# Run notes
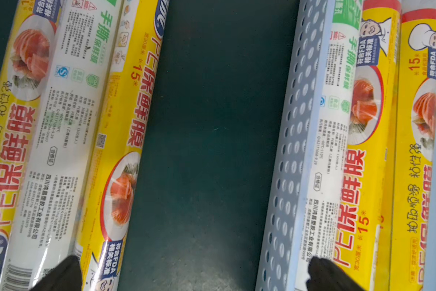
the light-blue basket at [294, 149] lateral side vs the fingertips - right
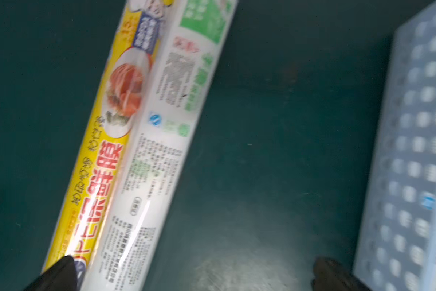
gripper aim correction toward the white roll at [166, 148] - left by 2.3 centimeters, up by 0.1 centimeters
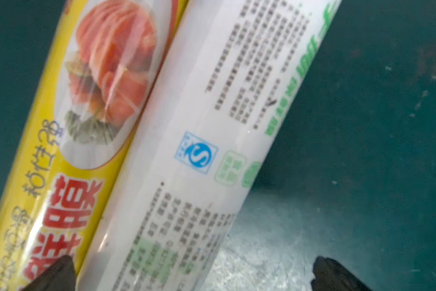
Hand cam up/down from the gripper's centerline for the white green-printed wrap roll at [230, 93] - up
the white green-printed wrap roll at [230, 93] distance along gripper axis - 0.8 centimeters
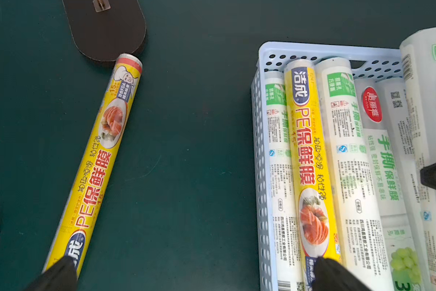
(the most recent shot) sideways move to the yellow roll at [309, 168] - right by 12.8 centimeters
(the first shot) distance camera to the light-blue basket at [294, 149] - 18.6 centimeters
